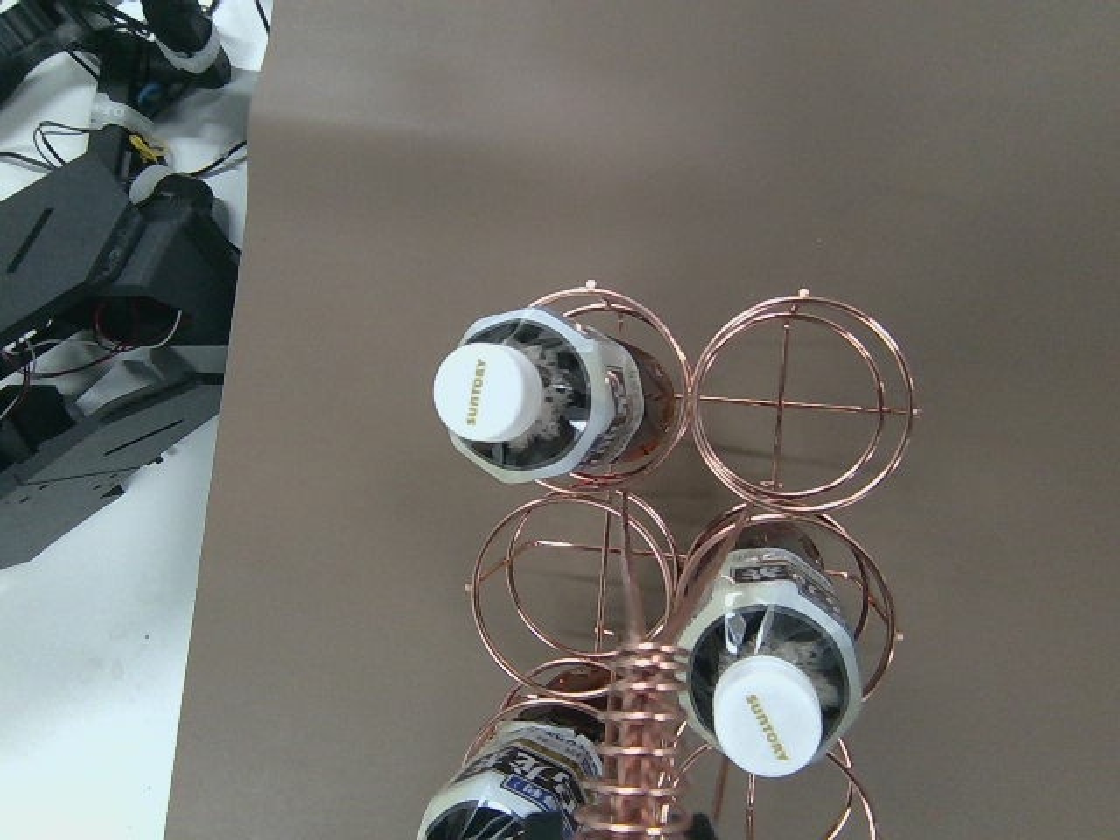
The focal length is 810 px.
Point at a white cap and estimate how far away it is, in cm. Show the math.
Pixel: (767, 707)
Opposite edges: (714, 715), (819, 715)
Size in the image = 819 - 714 = 105 px
True size ≈ 3.2 cm
Distance = focal length · true size / size in the image = 810 · 3.2 / 105 = 24.7 cm
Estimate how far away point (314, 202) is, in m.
0.507
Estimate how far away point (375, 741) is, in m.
0.513
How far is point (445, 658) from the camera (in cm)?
50.8
